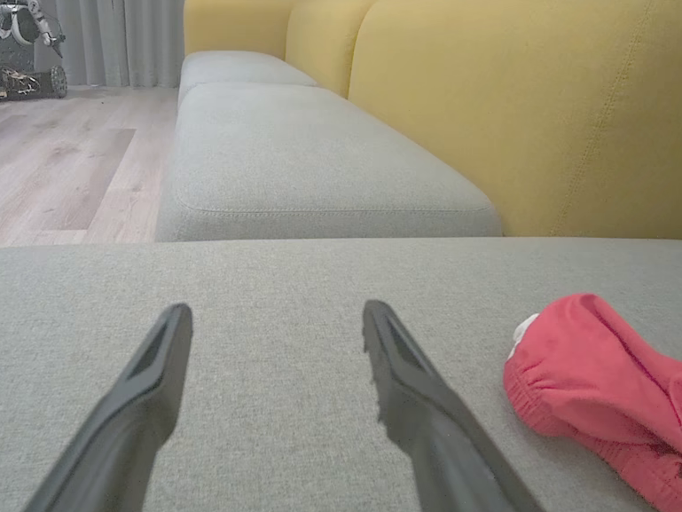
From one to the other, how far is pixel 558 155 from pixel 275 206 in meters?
0.448

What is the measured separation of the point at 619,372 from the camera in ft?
0.829

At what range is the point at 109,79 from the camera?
3294 mm

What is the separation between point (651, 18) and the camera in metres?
0.637

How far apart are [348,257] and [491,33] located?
2.207 ft

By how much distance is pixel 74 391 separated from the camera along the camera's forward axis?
0.796ft

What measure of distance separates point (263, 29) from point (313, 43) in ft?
2.584

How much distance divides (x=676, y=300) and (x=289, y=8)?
2.735 metres

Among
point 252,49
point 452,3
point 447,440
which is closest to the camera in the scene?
point 447,440

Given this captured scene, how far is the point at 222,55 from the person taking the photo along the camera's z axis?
231.9 centimetres

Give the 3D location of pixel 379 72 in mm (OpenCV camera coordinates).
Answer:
(111, -561, 1378)

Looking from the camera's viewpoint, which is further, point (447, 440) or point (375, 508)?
point (375, 508)

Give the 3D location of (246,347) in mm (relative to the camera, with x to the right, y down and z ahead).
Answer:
(-67, 65, 298)

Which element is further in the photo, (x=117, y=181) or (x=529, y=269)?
(x=117, y=181)

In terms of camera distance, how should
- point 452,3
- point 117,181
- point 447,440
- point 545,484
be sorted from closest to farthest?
point 447,440 < point 545,484 < point 452,3 < point 117,181

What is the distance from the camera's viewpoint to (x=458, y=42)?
3.233ft

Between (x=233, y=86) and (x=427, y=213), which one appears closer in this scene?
(x=427, y=213)

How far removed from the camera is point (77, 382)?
249 mm

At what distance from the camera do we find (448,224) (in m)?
0.729

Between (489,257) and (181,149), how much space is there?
2.062 feet

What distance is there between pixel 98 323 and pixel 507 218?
0.719m

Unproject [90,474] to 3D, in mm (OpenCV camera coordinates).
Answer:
(-36, 32, 56)

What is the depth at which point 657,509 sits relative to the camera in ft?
0.790
